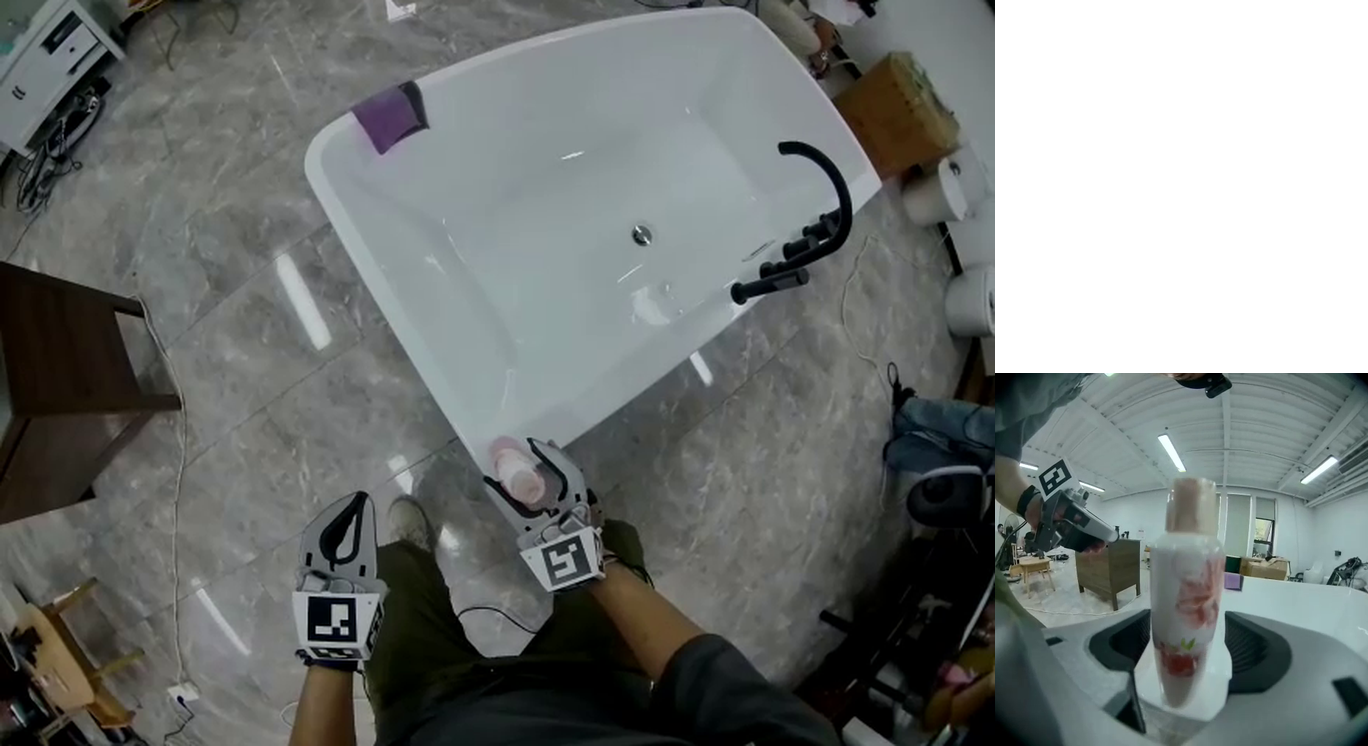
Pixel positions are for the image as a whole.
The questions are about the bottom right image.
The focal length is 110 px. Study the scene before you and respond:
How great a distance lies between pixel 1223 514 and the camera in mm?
2950

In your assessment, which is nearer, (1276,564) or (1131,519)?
(1276,564)

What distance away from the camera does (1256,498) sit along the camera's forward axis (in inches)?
101.90

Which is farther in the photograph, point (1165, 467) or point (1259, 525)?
point (1259, 525)

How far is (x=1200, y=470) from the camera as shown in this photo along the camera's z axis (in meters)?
2.405

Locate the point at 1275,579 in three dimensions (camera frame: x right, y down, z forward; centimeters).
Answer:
(182.0, 39.3, 167.3)

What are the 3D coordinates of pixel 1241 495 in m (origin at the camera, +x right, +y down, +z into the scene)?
(1.784, -1.943, 2.745)

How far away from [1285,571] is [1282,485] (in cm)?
226.1

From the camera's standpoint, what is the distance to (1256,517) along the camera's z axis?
107.31 inches

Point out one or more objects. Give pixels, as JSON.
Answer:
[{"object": "bottle", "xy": [1185, 613]}]

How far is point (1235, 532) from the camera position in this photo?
2.960m

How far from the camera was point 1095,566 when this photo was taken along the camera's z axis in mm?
980

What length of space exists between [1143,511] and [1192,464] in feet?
7.520

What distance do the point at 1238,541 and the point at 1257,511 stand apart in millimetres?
1112

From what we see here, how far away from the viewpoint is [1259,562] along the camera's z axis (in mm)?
2126

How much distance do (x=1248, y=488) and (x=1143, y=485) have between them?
346.4cm

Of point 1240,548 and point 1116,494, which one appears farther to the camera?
point 1116,494

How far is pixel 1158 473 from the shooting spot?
2511 millimetres
